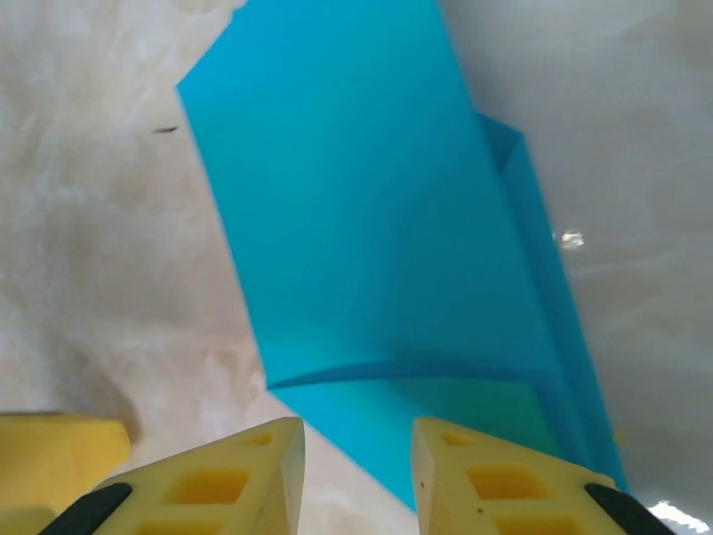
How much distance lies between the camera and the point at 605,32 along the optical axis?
0.084 meters

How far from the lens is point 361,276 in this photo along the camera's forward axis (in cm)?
11.6

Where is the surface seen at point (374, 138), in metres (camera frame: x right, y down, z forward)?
(0.004, -0.033, 0.108)

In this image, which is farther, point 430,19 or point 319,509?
point 319,509

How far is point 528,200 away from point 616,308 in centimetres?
2.8

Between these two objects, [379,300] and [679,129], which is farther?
[379,300]

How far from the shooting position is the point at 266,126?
125mm

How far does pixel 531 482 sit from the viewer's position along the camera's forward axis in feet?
0.221

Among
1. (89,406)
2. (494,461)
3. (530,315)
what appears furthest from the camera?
(89,406)

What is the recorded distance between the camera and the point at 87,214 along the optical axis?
179 mm

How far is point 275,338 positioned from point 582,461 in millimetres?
87

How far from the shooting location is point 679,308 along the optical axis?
0.274 ft

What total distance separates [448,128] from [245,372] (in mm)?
99

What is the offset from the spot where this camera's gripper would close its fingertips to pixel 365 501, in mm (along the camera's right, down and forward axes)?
(2, 31, 34)

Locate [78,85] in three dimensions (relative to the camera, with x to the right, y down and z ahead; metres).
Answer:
(-0.110, -0.074, 0.171)

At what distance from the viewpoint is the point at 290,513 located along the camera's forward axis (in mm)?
78

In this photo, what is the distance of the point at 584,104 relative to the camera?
0.285ft

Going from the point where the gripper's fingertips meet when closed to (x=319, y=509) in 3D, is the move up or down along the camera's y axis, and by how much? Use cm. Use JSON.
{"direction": "down", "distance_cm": 3.9}

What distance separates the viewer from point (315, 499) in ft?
0.449

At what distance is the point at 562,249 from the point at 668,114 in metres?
0.031

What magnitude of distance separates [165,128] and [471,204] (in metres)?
0.110

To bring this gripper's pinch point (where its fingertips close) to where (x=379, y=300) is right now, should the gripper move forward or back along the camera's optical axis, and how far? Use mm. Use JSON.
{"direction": "forward", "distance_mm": 21}

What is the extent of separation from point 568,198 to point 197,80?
11.3 centimetres

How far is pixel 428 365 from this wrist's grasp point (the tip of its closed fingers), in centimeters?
2.6

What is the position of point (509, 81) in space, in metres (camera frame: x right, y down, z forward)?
(0.033, -0.041, 0.093)

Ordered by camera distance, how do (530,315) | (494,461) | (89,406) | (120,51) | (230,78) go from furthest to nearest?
(89,406)
(120,51)
(230,78)
(530,315)
(494,461)

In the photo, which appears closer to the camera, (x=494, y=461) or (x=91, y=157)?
(x=494, y=461)
